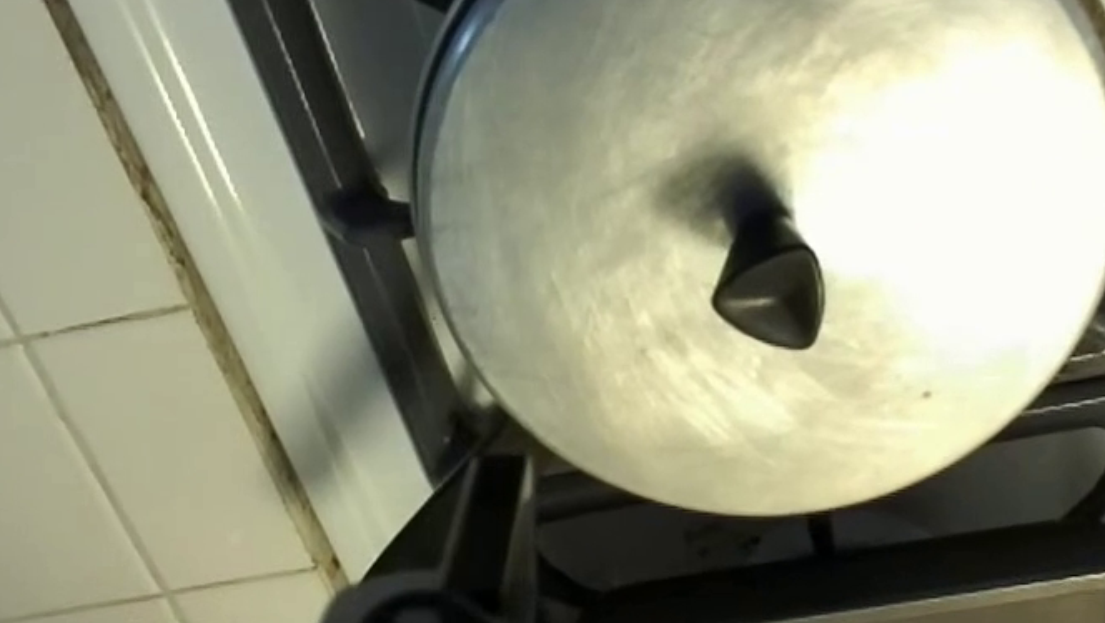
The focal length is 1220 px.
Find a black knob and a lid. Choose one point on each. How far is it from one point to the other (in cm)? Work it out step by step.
Black knob: pixel (766, 297), depth ≈ 23.1 cm
Lid: pixel (773, 142), depth ≈ 24.8 cm
Difference across the image ≈ 3.2 cm
Depth difference = 24.8 − 23.1 = 1.7 cm
Distance = √(difference across the image² + depth difference²) = √(3.2² + 1.7²) = 3.6 cm
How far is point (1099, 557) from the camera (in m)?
0.369
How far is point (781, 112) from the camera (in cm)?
24.6
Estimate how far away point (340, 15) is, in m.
0.348
